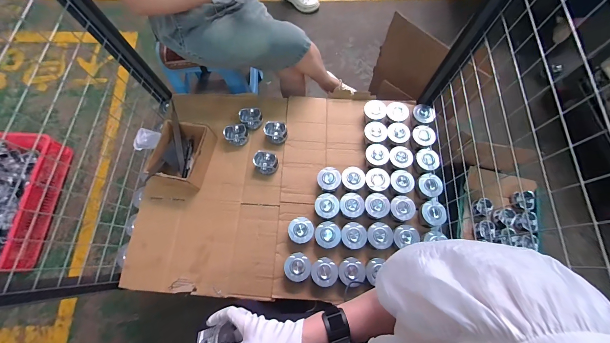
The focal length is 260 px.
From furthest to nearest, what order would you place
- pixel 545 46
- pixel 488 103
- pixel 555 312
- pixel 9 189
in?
1. pixel 9 189
2. pixel 488 103
3. pixel 545 46
4. pixel 555 312

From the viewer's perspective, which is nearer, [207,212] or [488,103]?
[488,103]

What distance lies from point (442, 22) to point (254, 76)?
1211mm

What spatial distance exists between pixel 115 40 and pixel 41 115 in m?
1.076

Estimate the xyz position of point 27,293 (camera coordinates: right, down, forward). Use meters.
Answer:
(-0.596, 0.263, 0.558)

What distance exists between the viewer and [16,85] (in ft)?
4.775

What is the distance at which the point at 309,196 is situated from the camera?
83.3cm

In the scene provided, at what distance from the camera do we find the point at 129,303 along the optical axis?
1063 millimetres

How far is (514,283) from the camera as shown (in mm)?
188

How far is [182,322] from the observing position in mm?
989

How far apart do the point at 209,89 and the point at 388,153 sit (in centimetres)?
112.6

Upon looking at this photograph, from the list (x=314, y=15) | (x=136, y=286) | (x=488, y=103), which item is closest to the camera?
(x=488, y=103)

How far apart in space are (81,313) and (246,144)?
3.248ft

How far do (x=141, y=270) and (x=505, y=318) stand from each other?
0.900m

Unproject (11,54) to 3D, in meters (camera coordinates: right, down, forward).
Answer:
(-1.631, -0.651, 1.445)

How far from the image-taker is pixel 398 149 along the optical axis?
2.766ft

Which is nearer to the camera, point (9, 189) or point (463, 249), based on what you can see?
point (463, 249)

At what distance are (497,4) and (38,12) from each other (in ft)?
7.025

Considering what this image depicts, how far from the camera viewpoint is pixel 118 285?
775mm

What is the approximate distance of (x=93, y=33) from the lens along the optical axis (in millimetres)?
690

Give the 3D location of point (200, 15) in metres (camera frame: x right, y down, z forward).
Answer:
(-0.296, -0.440, 0.734)

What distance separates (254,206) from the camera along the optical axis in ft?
2.731

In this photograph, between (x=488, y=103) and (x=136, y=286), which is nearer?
(x=488, y=103)
